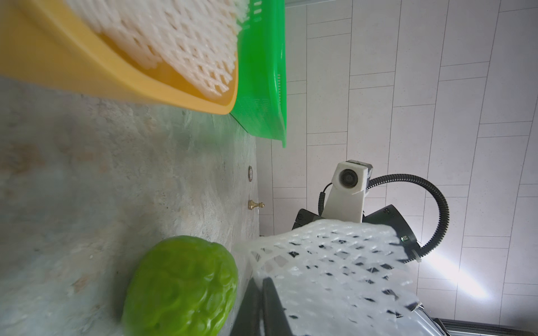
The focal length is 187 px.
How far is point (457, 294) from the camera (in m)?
0.632
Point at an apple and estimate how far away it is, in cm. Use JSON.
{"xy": [180, 284], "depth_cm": 10.8}
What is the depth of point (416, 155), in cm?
58.3
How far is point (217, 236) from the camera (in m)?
0.276
